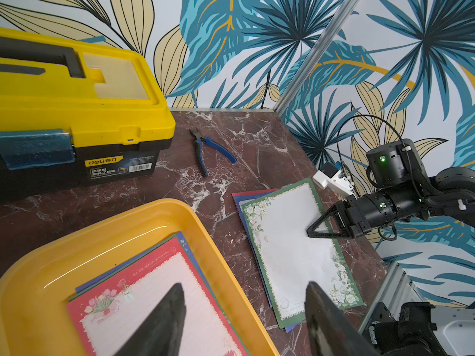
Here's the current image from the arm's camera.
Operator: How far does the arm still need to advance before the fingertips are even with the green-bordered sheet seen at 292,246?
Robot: 24.4 cm
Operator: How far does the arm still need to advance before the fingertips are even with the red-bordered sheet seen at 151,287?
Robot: 15.5 cm
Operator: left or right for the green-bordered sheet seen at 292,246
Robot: right
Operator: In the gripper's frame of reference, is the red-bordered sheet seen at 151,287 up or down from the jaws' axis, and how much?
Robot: down: 21.3 cm
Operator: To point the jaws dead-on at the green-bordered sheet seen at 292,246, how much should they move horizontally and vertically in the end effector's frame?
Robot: right: 9.9 cm, down: 21.7 cm
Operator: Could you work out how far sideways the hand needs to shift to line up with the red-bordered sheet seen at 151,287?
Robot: left: 15.4 cm
